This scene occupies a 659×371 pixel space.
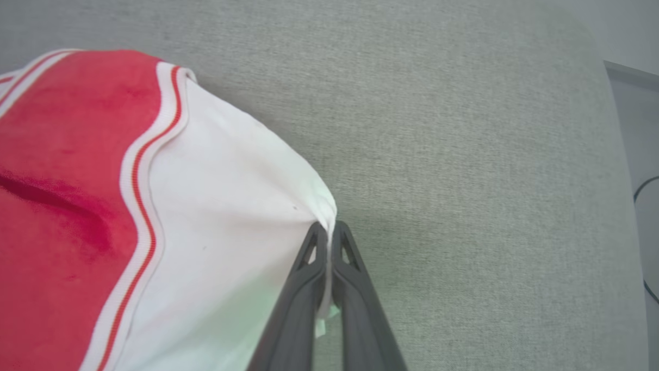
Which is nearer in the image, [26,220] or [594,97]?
[26,220]

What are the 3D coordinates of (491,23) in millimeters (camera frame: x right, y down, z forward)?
(139, -139, 225)

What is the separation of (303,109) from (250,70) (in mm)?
43

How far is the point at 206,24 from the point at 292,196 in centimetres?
13.9

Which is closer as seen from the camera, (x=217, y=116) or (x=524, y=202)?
(x=217, y=116)

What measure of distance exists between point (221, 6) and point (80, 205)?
154 mm

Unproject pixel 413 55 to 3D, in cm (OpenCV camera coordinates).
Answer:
(6.2, -9.6, 19.8)

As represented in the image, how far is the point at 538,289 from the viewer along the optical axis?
0.173 meters

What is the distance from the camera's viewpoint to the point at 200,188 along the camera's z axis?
13.5 cm

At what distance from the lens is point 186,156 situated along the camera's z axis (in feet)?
0.447

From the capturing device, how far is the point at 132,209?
12.7 centimetres

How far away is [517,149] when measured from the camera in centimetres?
19.5

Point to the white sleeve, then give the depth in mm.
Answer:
(223, 204), 134 mm

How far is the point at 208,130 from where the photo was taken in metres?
0.138

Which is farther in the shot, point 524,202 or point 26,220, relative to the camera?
point 524,202

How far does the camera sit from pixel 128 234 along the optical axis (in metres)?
0.126

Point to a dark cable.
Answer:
(646, 182)

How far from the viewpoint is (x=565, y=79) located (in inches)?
8.85

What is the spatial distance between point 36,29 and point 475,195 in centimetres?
31.0
